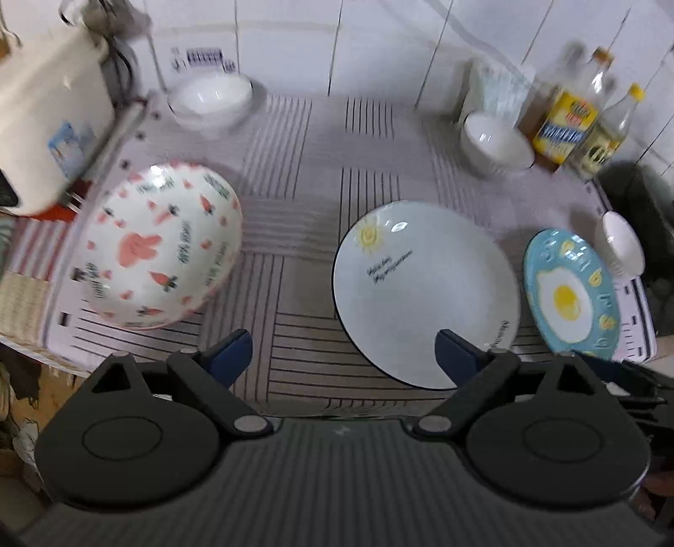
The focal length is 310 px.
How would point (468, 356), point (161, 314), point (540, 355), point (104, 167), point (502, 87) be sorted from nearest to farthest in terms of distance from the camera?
point (468, 356), point (161, 314), point (540, 355), point (104, 167), point (502, 87)

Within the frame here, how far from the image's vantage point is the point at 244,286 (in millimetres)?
287

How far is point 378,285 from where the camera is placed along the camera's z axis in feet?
0.999

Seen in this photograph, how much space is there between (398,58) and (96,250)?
476 millimetres

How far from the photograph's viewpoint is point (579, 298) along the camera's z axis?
0.335m

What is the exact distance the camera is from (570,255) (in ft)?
1.168

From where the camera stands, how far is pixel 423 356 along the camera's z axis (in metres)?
0.277

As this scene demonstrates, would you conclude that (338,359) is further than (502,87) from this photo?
No

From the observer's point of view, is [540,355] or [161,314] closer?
[161,314]

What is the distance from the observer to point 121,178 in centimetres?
32.4

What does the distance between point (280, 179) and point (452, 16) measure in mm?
339

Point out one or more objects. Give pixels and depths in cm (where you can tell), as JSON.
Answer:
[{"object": "dark pot", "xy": [640, 202]}, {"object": "blue fried-egg plate", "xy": [569, 295], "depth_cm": 33.4}, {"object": "rabbit-print plate", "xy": [160, 248], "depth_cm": 29.0}, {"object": "white rice cooker", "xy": [46, 122]}, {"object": "white sun plate", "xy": [426, 290], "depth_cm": 30.9}]

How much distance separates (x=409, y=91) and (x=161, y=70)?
15.87 inches

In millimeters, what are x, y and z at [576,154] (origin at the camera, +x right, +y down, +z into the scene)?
(456, -212, 456)

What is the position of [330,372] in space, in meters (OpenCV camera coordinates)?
(-0.008, 0.093, 0.262)

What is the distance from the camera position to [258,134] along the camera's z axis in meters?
0.380

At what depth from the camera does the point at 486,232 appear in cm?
35.3

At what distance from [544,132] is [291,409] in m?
0.546
